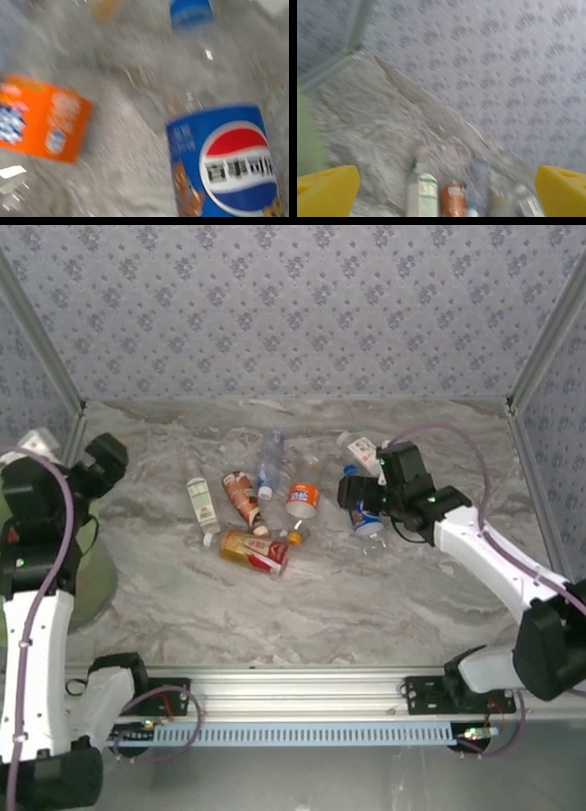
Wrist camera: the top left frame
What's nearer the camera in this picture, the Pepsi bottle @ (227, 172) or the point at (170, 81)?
The Pepsi bottle @ (227, 172)
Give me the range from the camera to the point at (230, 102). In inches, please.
9.9 inches
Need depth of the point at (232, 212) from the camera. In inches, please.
7.1 inches
